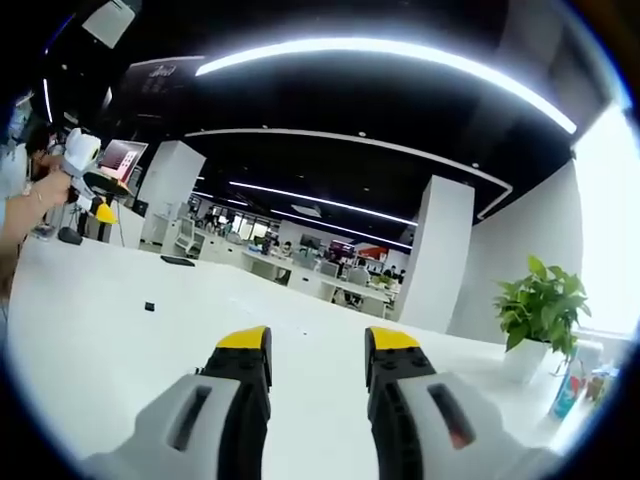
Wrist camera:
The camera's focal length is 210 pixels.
Input: farther from camera: the spot at [353, 248] than the spot at [347, 287]?
Output: yes
Input: is the spot at [464, 123] more distant from the lens than the spot at [301, 99]
Output: no
Input: How far does the spot at [423, 280] sit from the spot at [301, 99], in m? Just the number.
Output: 2.64
